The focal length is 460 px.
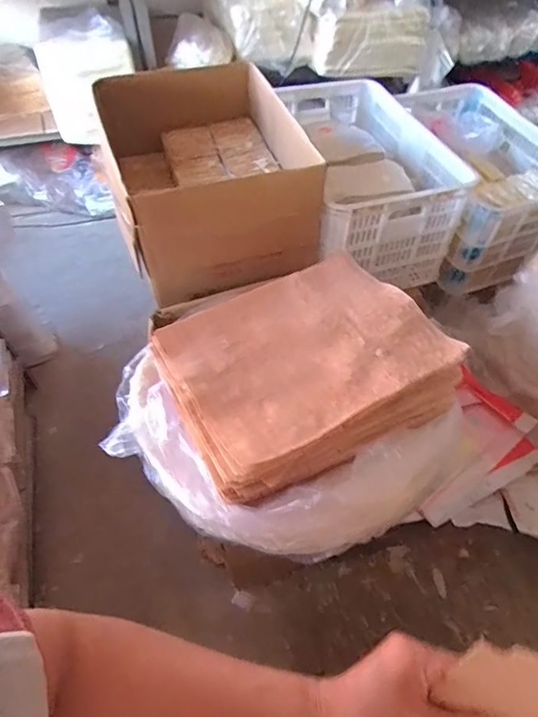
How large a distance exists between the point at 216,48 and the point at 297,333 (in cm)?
192.6

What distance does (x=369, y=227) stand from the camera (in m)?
1.141

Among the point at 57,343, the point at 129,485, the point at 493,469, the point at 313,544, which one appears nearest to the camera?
the point at 313,544

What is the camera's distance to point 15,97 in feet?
7.013

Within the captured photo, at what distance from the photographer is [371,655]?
308 millimetres

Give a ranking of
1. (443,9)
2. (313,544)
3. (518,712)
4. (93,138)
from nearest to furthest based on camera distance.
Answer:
(518,712), (313,544), (93,138), (443,9)

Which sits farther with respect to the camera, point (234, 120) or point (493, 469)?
point (234, 120)

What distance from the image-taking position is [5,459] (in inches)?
48.40

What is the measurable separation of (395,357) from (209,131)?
3.311 ft

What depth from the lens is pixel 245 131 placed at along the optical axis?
1.355 meters

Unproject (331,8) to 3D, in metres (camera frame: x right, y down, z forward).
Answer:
(0.278, -1.536, 2.056)

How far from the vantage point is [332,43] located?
2.174 m

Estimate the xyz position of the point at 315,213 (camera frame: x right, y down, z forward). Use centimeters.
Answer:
(10.7, -33.1, 105.2)

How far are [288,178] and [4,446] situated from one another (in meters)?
0.986

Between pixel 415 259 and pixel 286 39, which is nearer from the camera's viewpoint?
pixel 415 259

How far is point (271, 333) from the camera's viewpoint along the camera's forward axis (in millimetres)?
763

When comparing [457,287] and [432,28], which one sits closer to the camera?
[457,287]

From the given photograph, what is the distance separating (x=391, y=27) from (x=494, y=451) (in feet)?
6.351

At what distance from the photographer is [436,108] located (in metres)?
1.705

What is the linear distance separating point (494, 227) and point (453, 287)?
27.1 cm

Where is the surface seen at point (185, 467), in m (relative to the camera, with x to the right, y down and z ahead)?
(-0.130, 0.171, 0.714)

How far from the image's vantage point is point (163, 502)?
4.692ft

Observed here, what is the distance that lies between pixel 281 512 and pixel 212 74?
122.4 cm
